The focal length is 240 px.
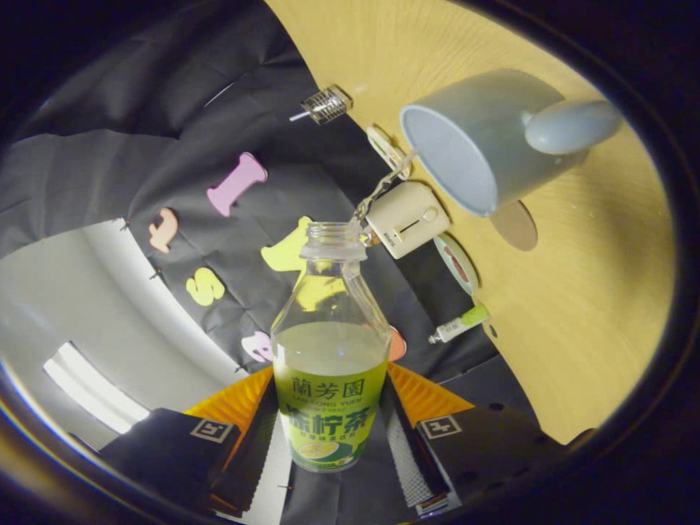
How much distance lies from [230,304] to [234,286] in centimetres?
11.8

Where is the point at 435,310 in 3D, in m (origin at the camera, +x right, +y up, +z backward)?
(0.365, -0.228, -0.928)

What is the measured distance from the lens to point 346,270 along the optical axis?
0.355ft

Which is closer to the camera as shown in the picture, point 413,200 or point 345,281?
point 345,281

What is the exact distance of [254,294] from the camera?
94.0 centimetres

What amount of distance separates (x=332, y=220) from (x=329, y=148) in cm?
29.5

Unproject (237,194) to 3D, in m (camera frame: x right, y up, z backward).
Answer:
(-0.436, 0.312, -0.811)

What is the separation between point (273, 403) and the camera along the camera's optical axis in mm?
102

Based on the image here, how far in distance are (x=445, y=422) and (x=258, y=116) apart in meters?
0.975

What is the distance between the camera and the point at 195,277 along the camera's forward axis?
0.956 m

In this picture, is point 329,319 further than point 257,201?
No

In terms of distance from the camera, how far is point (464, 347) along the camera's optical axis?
987 millimetres

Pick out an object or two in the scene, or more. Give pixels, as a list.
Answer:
- tabletop (586, 306)
- round brown coaster (515, 224)
- pale blue ceramic cup (491, 138)

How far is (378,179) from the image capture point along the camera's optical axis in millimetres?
736

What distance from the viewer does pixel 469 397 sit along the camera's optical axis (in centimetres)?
81.6

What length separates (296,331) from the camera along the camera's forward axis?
0.100 m

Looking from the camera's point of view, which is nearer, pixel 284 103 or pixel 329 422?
pixel 329 422

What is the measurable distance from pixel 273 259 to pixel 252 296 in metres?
0.218
